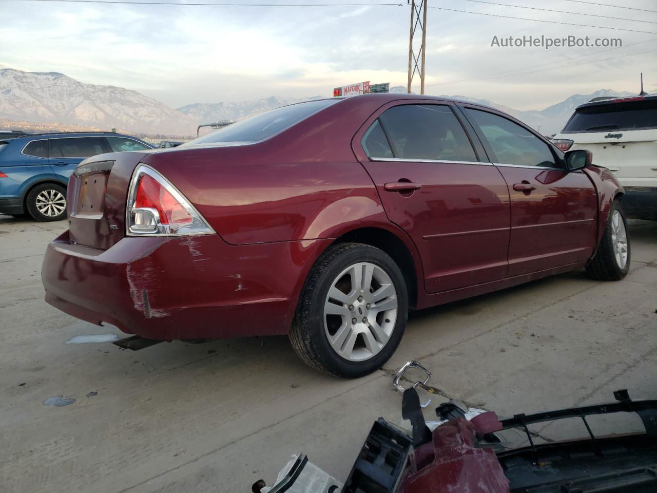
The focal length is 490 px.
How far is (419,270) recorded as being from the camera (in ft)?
9.55

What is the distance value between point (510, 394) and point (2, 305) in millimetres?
4063

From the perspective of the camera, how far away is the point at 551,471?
155cm

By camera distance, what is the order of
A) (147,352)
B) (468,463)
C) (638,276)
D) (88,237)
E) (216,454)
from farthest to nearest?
(638,276), (147,352), (88,237), (216,454), (468,463)

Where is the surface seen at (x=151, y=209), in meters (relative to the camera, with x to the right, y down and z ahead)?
(-0.77, -0.16, 2.14)

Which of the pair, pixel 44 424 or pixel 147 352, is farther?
pixel 147 352

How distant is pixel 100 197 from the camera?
2.45m

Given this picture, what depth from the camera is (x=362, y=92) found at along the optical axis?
329cm

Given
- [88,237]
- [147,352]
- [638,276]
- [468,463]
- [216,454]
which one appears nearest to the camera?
[468,463]

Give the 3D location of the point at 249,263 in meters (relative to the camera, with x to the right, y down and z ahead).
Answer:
(-0.36, 0.08, 2.25)

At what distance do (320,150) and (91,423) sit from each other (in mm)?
1715

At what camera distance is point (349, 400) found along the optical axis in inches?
96.0

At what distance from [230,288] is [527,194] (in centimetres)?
234

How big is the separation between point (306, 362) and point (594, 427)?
1.38 m

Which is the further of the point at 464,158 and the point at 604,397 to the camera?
the point at 464,158

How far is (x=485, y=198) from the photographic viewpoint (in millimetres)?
3197

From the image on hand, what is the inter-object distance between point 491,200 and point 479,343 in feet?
3.07

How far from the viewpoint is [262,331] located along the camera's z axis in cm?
236

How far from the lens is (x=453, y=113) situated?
3322 mm

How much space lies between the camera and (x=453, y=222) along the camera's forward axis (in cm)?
302

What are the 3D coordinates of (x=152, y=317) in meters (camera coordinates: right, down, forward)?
(-0.76, 0.31, 2.13)

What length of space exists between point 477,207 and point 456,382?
1.15 meters

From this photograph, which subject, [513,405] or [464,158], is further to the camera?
[464,158]
